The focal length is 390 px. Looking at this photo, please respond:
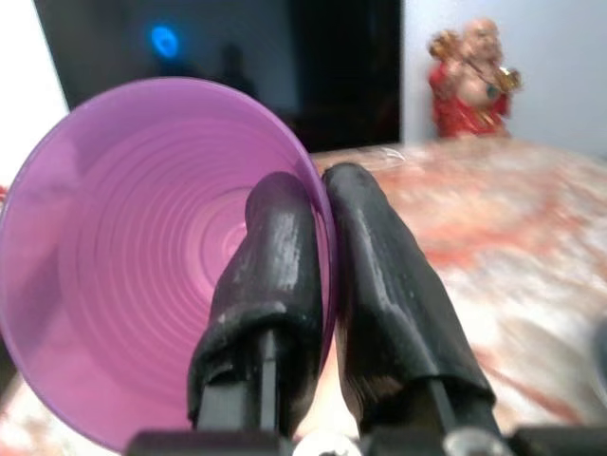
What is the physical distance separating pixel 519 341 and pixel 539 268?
128 mm

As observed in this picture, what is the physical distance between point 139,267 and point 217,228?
30mm

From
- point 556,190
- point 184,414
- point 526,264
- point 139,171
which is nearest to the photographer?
point 184,414

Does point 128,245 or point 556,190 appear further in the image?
point 556,190

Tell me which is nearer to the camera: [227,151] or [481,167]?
[227,151]

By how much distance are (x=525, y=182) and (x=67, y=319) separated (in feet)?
2.325

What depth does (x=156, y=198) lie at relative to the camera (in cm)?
13.0

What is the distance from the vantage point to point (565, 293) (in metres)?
0.338

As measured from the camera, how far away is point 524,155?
32.94 inches

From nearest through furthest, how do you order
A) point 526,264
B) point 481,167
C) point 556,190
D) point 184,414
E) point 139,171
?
point 184,414 < point 139,171 < point 526,264 < point 556,190 < point 481,167

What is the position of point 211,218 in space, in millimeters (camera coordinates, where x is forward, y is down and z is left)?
(141, -1, 33)

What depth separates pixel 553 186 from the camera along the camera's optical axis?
0.618 meters

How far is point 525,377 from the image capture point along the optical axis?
254 millimetres

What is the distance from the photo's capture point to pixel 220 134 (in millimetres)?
117

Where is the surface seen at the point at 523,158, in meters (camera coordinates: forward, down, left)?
(0.813, -0.130, -0.479)

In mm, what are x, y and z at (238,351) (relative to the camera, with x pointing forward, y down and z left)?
(67, 23, 11)

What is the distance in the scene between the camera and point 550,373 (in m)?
0.254

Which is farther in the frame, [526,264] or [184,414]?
[526,264]

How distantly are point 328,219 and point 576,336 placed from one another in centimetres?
30.6

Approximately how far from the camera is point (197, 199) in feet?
0.451

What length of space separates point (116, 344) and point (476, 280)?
0.344 m

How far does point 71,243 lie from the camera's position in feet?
0.371

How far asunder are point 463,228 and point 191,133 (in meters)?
0.449
